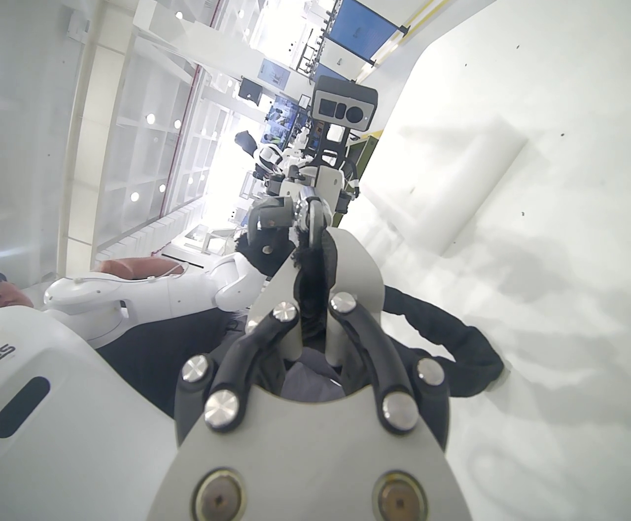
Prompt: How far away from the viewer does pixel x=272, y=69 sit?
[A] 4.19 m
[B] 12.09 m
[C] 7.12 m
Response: A

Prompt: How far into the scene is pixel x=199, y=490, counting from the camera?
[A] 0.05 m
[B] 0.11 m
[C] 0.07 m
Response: A

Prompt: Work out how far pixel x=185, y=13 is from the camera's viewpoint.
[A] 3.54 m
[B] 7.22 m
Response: A

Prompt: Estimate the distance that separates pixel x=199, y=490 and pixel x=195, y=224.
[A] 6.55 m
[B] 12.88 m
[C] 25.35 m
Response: A

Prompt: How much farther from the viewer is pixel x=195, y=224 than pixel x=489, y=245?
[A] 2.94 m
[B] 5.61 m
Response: B

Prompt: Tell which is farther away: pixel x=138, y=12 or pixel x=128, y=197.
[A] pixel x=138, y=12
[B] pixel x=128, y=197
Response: B

